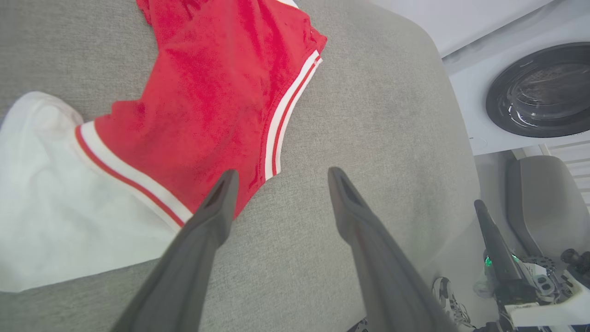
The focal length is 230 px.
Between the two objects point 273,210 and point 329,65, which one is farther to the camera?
point 329,65

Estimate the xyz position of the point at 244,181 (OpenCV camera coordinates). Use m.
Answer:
(-0.043, 0.021, 0.193)

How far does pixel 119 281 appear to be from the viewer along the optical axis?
14.8 cm

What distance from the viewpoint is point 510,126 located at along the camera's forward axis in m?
1.188

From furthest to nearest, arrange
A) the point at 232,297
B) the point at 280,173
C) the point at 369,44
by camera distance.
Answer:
the point at 369,44, the point at 280,173, the point at 232,297

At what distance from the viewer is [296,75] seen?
0.231 meters

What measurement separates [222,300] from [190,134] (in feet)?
0.454

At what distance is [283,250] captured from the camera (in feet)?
0.720

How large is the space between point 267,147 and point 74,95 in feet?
0.490

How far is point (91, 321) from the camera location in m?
0.136

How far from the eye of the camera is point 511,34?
0.904 m

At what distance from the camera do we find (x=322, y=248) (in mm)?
246

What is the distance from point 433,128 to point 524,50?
93.0cm

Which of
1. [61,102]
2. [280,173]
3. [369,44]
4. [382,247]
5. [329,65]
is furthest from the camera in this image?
[369,44]

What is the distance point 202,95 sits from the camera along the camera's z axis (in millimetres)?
156

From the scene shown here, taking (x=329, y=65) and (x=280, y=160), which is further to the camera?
(x=329, y=65)

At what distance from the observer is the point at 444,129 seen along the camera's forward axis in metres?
0.466

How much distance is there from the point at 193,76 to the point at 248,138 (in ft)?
0.204

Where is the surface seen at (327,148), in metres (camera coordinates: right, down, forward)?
(0.039, -0.011, 0.270)

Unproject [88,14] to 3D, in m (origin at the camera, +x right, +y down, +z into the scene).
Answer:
(-0.167, -0.116, 0.172)

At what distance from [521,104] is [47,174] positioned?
62.38 inches

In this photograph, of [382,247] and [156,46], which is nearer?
[382,247]

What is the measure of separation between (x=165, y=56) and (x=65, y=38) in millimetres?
95
